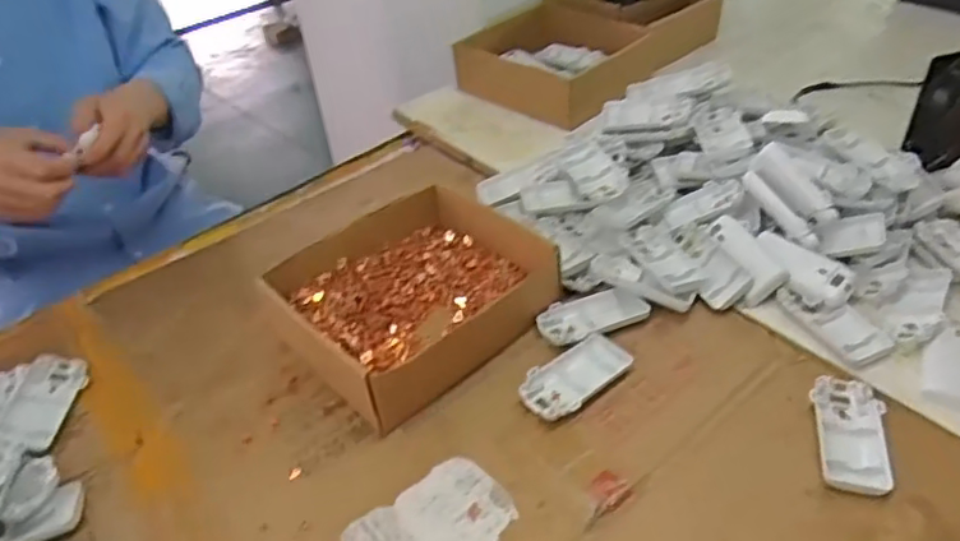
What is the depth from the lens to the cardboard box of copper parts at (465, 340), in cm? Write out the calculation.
Opposite edges: (317, 374), (522, 224)
Real size across the view: about 23.1 cm
Size in the image = sqrt((522 - 317)^2 + (374 - 224)^2) = 254 px
Focal length: about 720 px
Depth = focal length * real size / size in the image = 720 * 23.1 / 254 = 65.5 cm
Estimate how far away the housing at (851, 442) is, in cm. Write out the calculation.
Opposite edges: (844, 380), (858, 494)
Real size across the view: about 8.6 cm
Size in the image = sqrt((858 - 844)^2 + (494 - 380)^2) = 115 px
Depth = focal length * real size / size in the image = 720 * 8.6 / 115 = 53.8 cm
